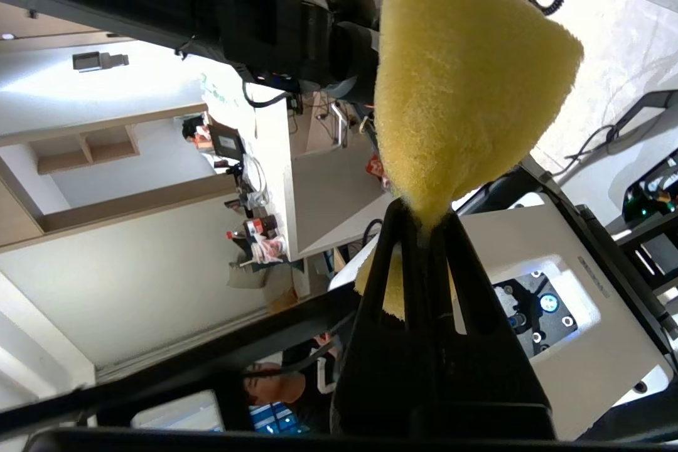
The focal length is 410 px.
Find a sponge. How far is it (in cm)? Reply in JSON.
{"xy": [479, 60], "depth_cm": 10.1}
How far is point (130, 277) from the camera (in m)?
3.793
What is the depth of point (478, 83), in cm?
10.2
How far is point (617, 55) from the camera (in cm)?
106.9
